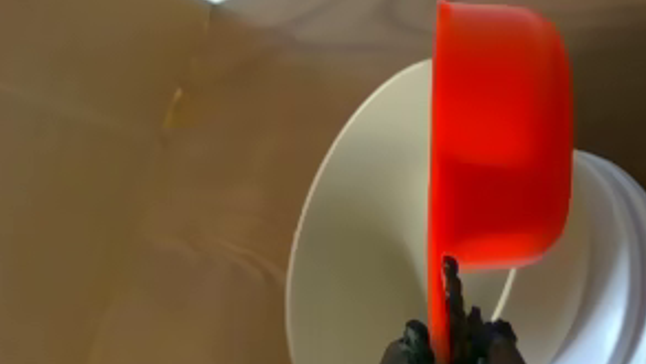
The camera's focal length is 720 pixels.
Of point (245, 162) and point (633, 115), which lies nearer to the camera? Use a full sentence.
Between point (245, 162) and point (633, 115), the one more in the foreground is point (633, 115).

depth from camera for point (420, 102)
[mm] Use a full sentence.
Point (420, 102) lies at roughly 350 millimetres from the camera.

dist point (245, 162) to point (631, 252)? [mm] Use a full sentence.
Point (245, 162) and point (631, 252) sit about 532 millimetres from each other.

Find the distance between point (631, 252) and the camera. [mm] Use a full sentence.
Measured from the camera, point (631, 252) is 284 millimetres away.

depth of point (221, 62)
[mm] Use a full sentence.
Point (221, 62) has a depth from the camera of 963 millimetres.

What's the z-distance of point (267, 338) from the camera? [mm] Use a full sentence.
Looking through the camera, point (267, 338) is about 607 millimetres away.

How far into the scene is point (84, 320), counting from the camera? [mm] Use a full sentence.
Point (84, 320) has a depth from the camera of 1019 millimetres.

